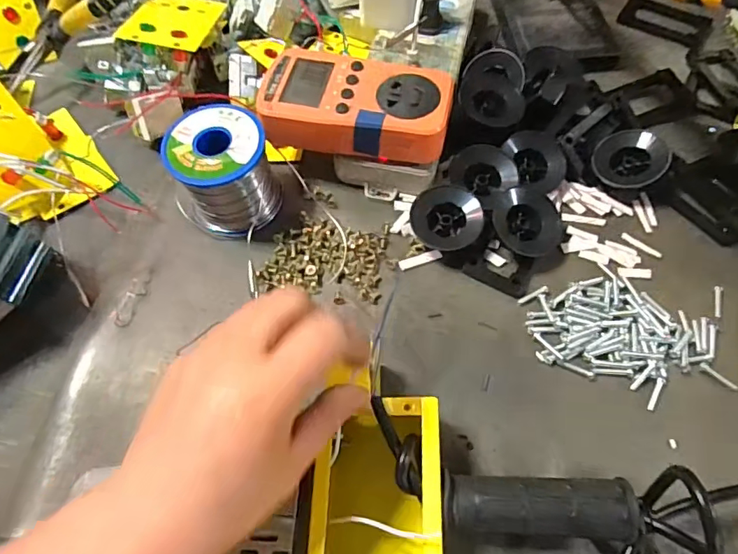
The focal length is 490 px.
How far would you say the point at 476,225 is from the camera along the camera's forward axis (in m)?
0.33

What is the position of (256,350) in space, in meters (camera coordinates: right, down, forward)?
(-0.045, 0.029, 0.193)

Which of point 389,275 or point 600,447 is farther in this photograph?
point 389,275

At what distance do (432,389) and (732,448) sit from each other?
0.17m

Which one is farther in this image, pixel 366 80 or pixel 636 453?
pixel 366 80

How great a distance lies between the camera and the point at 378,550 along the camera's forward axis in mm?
258

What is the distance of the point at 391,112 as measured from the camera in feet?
1.04

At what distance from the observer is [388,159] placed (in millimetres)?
341

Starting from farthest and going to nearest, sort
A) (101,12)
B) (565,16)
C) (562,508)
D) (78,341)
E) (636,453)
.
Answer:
(565,16), (101,12), (78,341), (636,453), (562,508)

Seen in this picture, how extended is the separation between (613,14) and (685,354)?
330 mm

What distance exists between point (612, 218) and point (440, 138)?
0.14m

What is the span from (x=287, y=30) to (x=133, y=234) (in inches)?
8.34

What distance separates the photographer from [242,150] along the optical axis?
0.31 meters

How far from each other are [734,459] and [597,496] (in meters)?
0.11

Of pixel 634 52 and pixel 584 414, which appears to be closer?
pixel 584 414

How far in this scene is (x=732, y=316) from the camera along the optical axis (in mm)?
315

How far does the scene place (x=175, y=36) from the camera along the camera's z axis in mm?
365

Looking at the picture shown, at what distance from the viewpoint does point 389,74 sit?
1.093 ft

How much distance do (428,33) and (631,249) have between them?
0.24 m

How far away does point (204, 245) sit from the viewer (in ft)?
1.16

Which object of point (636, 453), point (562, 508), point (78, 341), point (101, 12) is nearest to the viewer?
point (562, 508)

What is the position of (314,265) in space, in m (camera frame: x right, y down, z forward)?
(-0.038, -0.008, 0.335)

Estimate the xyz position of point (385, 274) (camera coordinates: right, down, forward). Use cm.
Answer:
(1.1, -0.2, 33.4)
